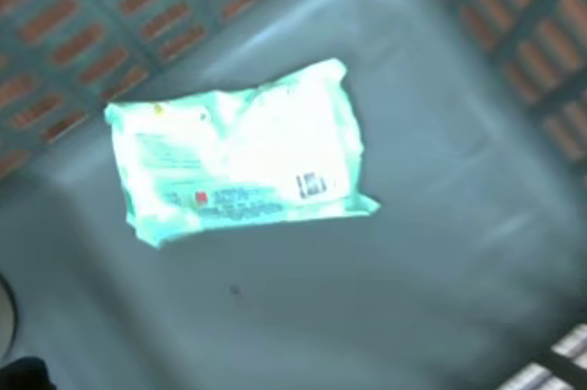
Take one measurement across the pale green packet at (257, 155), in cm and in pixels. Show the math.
Physical span ~ 12.1 cm
Edges: (122, 183), (359, 134)
Span in pixels = sqrt((359 - 122)**2 + (183 - 134)**2) = 242 px
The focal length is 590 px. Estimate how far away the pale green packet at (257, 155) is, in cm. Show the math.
Depth = focal length * physical span / span in pixels = 590 * 12.1 / 242 = 29.5 cm
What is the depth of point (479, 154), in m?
0.314
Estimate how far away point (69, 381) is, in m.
0.302
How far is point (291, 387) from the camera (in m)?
0.301
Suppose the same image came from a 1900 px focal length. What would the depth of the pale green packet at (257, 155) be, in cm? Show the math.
Depth = focal length * physical span / span in pixels = 1900 * 12.1 / 242 = 95.0 cm
